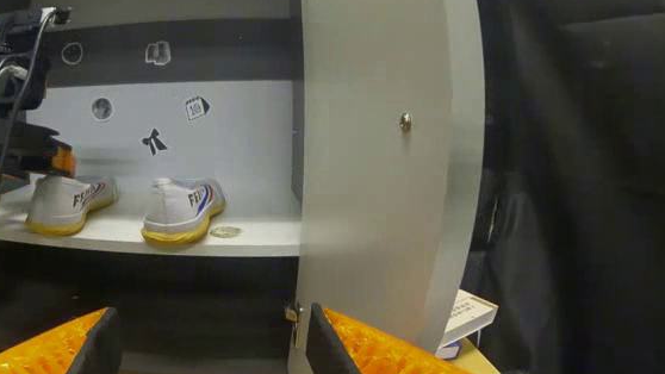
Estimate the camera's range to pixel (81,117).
roughly 54.2 centimeters
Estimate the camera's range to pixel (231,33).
roughly 57.8 centimeters
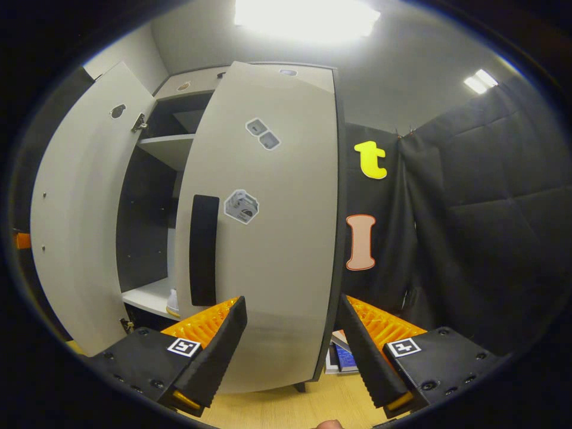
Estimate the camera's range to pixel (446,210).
roughly 62.6 centimeters
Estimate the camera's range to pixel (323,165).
roughly 31.6 centimeters
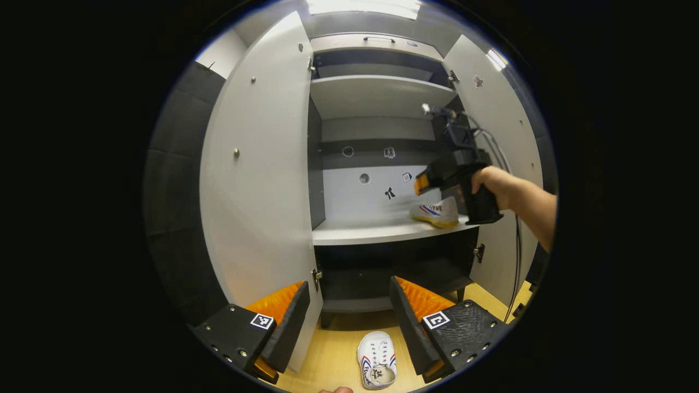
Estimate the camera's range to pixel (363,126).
roughly 58.2 centimeters
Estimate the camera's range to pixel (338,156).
roughly 59.0 centimeters
